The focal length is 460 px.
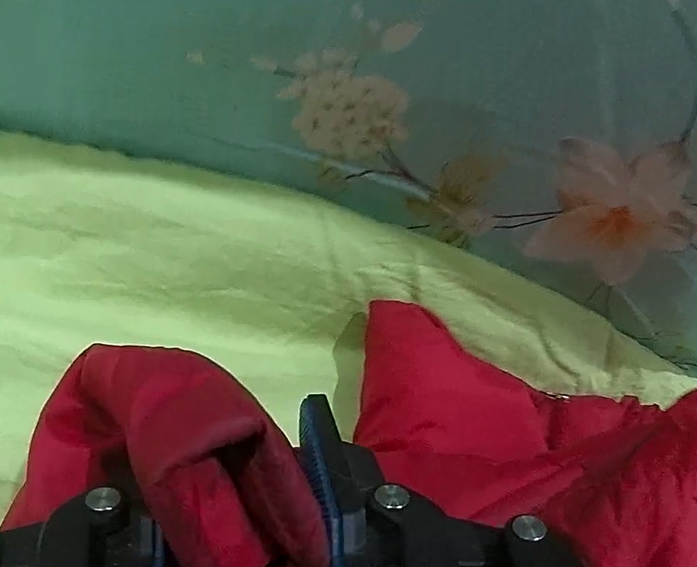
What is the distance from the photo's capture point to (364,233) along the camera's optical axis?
0.669 ft

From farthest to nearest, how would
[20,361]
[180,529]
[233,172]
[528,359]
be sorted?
[528,359] → [233,172] → [20,361] → [180,529]

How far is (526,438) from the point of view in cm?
19.6

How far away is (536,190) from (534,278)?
0.216 feet

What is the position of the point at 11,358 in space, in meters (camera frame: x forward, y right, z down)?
(0.140, -0.126, 0.029)

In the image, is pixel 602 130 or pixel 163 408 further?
pixel 602 130

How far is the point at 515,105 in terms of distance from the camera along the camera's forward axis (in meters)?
0.164

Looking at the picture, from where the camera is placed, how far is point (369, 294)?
21.0 centimetres

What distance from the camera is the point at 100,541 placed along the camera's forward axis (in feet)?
0.206

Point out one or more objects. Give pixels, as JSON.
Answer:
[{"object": "red puffy jacket", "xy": [569, 475]}]

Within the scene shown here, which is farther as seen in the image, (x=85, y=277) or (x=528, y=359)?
(x=528, y=359)

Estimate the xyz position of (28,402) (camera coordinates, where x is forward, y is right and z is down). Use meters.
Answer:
(0.138, -0.117, 0.045)

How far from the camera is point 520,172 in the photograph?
0.191 m

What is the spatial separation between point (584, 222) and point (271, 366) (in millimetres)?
167

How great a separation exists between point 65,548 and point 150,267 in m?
0.138

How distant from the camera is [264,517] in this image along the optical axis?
7.8 cm

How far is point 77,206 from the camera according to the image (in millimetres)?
166

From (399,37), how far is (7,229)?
175 mm
